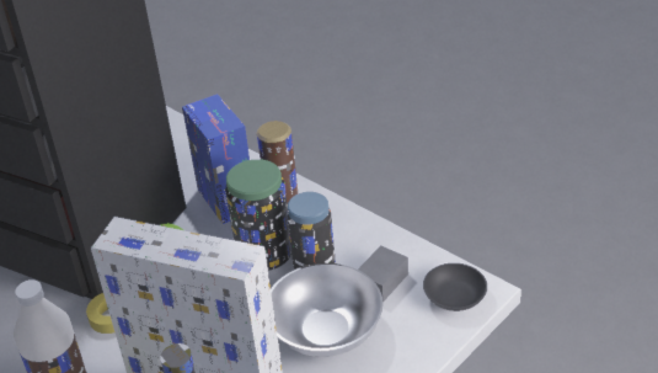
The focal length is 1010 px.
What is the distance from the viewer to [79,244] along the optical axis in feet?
4.545

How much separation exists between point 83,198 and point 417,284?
1.581 feet

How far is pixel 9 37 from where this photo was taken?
1.174 meters

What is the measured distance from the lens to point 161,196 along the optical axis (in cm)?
152.9

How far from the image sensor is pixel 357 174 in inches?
117.35

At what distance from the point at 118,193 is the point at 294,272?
27.4 centimetres

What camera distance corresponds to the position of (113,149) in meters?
1.388

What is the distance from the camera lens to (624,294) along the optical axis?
2547 mm

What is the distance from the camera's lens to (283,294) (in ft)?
4.605

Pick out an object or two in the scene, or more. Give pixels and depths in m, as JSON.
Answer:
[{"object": "jar", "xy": [310, 229], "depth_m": 1.397}, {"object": "bowl", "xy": [455, 286], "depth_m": 1.429}]

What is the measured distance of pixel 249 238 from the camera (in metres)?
1.435

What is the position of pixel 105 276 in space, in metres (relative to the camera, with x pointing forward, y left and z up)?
(1.151, 0.257, -0.103)

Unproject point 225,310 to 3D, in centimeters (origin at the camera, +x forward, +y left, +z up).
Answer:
(111.4, 11.4, -13.7)

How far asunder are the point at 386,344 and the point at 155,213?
1.359 ft
